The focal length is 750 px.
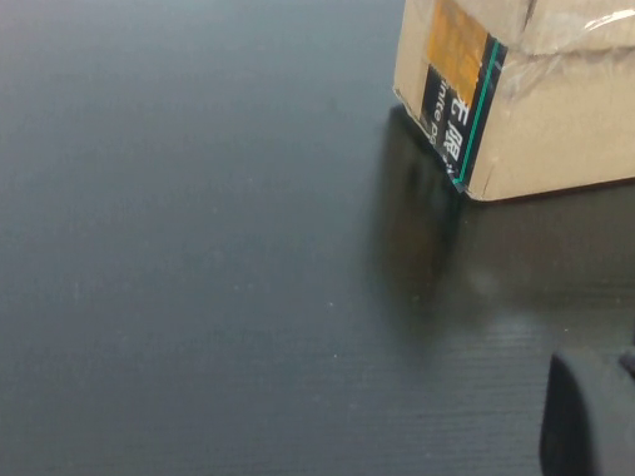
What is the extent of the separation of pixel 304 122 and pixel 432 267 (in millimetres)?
137

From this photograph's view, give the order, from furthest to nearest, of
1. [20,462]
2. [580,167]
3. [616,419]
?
[580,167] → [20,462] → [616,419]

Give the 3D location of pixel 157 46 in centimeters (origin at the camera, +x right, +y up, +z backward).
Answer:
(-10.6, 12.6, -50.4)

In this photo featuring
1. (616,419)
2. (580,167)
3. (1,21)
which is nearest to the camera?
(616,419)

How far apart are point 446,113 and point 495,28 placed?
7.0cm

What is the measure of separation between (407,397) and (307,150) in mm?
171

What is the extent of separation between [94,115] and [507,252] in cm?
24.2

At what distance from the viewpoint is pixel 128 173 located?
392 mm

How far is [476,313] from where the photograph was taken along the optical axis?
32.4 cm

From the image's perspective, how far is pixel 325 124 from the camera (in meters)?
0.436

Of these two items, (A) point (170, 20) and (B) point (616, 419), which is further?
(A) point (170, 20)

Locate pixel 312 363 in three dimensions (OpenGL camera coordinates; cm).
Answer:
(-0.2, -5.0, -30.0)

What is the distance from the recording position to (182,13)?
545mm

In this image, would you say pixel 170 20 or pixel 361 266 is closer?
pixel 361 266

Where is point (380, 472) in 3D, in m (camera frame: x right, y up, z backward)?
(0.022, -0.082, -0.264)

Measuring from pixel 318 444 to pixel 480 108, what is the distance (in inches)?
6.95

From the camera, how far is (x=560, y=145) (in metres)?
0.365

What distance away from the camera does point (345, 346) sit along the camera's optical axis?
307 mm

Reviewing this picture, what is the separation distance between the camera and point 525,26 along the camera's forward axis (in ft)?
1.010

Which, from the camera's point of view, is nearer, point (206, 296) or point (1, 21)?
point (206, 296)

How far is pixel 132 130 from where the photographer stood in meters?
0.423

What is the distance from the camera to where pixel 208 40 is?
0.513m

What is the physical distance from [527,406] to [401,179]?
15.0 centimetres
